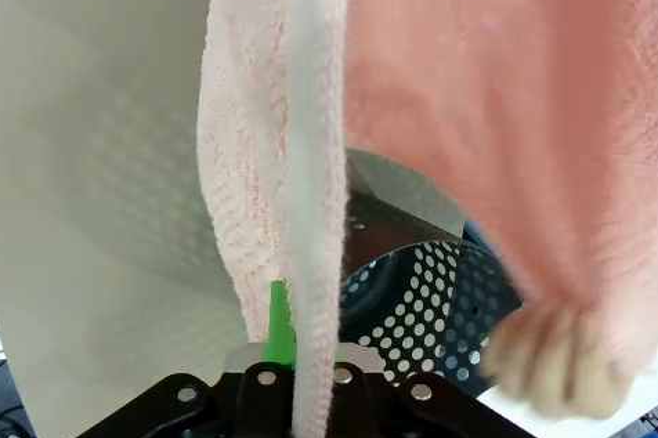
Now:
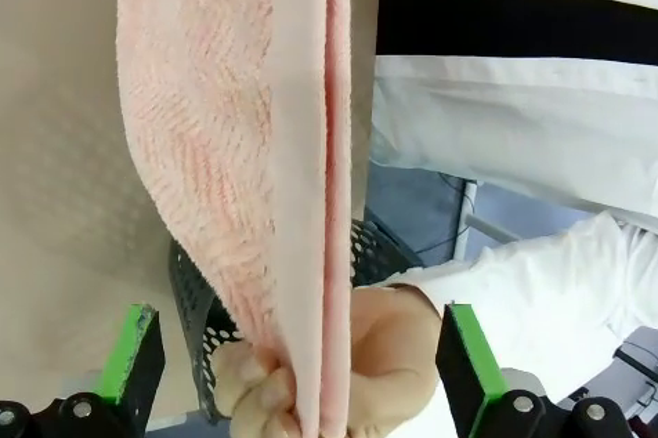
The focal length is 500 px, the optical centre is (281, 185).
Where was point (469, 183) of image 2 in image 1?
hidden
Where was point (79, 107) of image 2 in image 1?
[154, 97]
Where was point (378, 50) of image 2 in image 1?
hidden
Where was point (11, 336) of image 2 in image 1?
[69, 343]
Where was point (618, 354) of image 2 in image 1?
out of view
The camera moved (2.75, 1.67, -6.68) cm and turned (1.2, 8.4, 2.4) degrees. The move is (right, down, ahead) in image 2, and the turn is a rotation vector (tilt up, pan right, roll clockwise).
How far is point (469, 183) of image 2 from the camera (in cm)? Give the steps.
In image 1: hidden, so can't triangulate
Depth ~ 202.2 cm
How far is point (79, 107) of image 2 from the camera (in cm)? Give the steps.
In image 1: (154, 97)
Lens distortion: too large to triangulate
Depth ~ 51.8 cm
